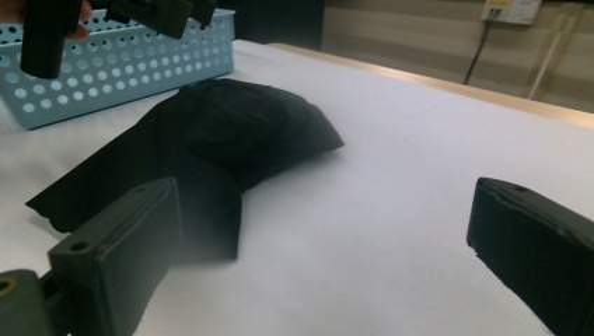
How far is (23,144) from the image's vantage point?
0.295 meters

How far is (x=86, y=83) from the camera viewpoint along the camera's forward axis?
0.332 meters

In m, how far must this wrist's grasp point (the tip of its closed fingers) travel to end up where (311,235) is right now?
0.091

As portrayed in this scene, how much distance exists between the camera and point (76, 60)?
0.316m

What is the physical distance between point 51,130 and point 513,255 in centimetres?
39.9

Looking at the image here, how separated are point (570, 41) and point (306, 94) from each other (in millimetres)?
1230

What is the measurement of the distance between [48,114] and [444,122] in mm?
417

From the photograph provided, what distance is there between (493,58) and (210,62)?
1.259 meters

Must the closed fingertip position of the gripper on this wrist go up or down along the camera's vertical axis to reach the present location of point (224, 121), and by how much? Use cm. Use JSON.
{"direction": "up", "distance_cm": 3.8}

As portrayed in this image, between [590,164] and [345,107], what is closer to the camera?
[590,164]

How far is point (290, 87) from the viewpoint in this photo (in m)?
0.408

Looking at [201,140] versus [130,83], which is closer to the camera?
[201,140]

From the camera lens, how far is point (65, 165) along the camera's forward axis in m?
0.265

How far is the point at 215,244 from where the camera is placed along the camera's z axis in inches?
7.55

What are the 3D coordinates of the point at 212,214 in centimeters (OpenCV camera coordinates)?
(-5.3, 3.0, 19.3)

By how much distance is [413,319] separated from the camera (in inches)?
5.92

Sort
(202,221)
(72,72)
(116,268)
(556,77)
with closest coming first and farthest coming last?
(116,268), (202,221), (72,72), (556,77)

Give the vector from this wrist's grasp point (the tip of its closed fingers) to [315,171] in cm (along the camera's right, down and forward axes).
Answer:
(0.7, -0.3, 14.0)

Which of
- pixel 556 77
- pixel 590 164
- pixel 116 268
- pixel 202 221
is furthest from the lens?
pixel 556 77

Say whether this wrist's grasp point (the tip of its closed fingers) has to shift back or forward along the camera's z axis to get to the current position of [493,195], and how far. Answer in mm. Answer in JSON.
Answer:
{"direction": "back", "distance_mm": 32}

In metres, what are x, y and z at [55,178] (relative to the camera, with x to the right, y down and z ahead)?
(-0.200, 0.009, 0.251)

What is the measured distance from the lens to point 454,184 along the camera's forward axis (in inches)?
9.21

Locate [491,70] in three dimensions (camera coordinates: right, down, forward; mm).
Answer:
(808, -403, 1256)

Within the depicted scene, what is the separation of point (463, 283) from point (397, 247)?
39mm

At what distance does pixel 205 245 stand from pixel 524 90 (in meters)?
1.463

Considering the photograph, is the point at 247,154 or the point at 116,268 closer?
the point at 116,268

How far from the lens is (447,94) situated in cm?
37.5
